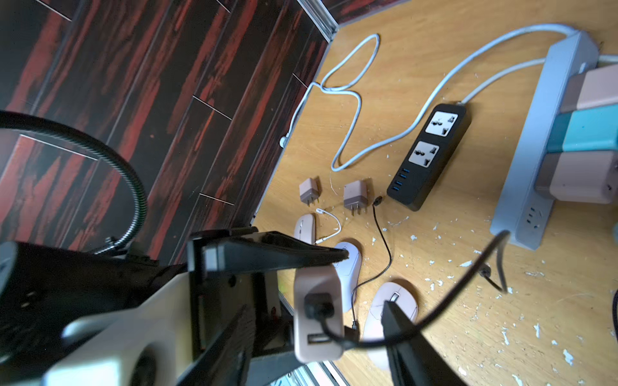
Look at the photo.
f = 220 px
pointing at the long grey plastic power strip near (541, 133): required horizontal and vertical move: Right by 24.3 cm and up by 3.5 cm.
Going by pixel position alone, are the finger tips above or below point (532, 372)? Above.
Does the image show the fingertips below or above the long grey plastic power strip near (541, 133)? Below.
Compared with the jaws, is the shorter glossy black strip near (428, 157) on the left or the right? Right.
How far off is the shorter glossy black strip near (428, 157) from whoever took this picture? 32.5 cm.
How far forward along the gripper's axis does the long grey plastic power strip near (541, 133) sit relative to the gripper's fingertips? 17.6 cm.
